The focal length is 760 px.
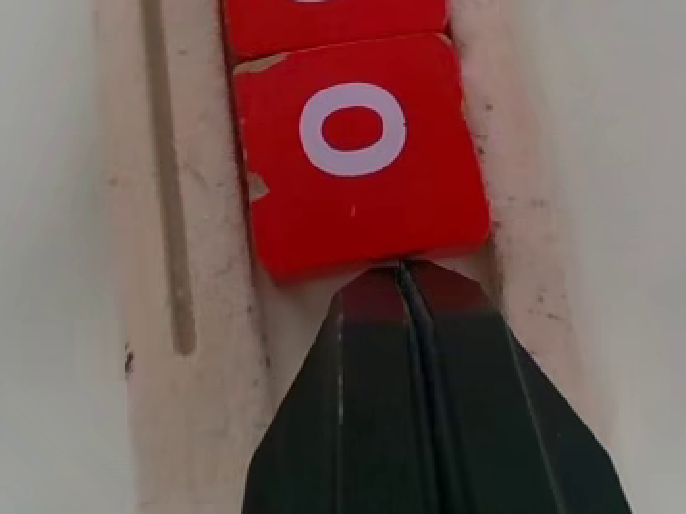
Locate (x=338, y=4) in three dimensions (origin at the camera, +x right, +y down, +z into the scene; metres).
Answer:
(-0.001, -0.035, 0.103)

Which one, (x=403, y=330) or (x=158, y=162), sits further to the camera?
(x=158, y=162)

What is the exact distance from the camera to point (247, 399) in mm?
98

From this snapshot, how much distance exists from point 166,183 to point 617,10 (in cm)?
8.3

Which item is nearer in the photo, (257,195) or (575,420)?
(575,420)

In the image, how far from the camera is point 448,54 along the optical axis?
0.10 metres

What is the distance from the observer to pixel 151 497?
98mm

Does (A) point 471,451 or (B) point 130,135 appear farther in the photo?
(B) point 130,135

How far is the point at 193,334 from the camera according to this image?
0.330 ft

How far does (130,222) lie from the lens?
0.339ft

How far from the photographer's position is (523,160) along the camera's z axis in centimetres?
10.7

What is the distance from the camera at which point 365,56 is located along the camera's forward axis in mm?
101

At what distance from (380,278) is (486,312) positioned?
1.7 cm

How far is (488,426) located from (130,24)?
0.08m

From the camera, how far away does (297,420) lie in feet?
0.22

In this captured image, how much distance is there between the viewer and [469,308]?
0.262 ft

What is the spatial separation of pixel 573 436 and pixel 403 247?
3.8cm

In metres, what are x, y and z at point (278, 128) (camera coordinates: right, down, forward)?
(-0.008, -0.017, 0.099)

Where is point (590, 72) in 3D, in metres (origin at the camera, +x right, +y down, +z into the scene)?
(0.042, -0.032, 0.128)
